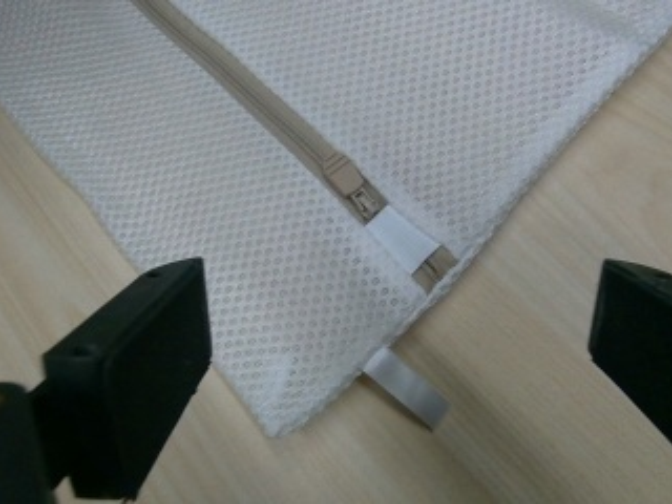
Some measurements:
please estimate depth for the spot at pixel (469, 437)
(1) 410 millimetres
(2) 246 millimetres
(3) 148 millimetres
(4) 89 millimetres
3
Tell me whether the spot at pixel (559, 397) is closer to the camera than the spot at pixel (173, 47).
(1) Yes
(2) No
1
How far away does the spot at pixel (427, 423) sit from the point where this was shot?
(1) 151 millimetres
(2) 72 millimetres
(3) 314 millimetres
1
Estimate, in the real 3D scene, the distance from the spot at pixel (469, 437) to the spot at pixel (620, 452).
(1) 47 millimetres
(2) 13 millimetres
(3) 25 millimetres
1
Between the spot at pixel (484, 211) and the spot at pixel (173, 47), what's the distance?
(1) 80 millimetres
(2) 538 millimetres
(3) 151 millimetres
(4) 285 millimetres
3
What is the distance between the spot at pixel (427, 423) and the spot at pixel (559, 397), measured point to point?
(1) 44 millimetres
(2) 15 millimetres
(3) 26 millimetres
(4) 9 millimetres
1
